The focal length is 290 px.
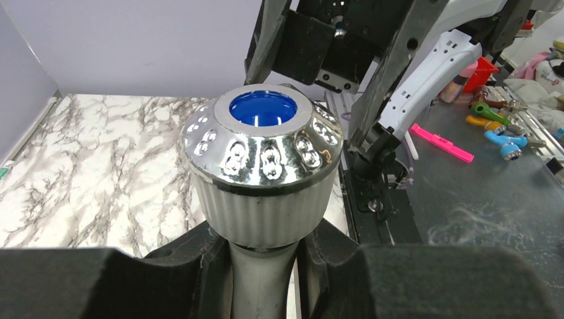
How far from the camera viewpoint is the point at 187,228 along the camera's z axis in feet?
1.757

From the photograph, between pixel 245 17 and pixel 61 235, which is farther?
pixel 245 17

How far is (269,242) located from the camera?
69mm

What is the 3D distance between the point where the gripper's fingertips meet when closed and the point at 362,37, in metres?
0.151

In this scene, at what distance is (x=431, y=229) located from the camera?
562 millimetres

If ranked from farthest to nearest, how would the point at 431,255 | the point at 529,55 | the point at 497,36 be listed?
the point at 529,55
the point at 497,36
the point at 431,255

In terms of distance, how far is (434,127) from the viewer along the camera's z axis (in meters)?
0.757

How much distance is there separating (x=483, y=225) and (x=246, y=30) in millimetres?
681

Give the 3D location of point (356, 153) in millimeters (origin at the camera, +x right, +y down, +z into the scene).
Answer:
(152, -19, 614)

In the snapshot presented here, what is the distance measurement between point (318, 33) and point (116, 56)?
2.327 ft

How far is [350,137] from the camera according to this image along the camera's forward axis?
0.186m

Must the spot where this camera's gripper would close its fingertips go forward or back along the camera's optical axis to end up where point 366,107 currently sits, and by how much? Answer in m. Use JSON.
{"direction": "forward", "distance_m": 0.035}

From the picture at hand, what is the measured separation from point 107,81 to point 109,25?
6.54 inches

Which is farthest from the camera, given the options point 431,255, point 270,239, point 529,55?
point 529,55

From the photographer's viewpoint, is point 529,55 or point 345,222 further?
point 529,55

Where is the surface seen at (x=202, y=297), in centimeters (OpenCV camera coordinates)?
(-1.7, 2.8, 6.0)

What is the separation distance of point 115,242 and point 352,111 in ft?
1.618

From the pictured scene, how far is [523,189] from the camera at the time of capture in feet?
2.107

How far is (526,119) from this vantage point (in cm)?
80.2

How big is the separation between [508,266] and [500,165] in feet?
2.678

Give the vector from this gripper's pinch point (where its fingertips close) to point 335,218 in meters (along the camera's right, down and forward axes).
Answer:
(0.108, 0.092, 0.420)

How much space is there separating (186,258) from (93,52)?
33.77 inches

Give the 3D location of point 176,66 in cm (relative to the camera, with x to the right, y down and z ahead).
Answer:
(-28.8, -25.7, 76.2)

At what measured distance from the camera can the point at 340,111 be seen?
2.567 ft

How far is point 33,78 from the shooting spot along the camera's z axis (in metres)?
0.712

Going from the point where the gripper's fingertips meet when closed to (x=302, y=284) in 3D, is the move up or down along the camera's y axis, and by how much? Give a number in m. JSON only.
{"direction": "down", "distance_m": 0.018}

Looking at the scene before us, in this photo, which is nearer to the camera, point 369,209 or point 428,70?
point 428,70
